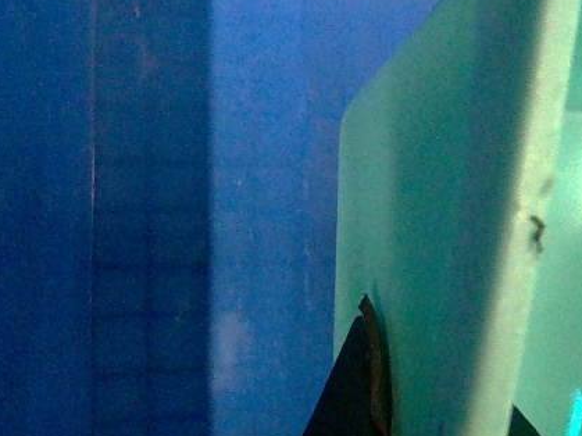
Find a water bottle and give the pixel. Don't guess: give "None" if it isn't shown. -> None
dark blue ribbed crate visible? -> Yep
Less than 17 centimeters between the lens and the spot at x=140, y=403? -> Nope
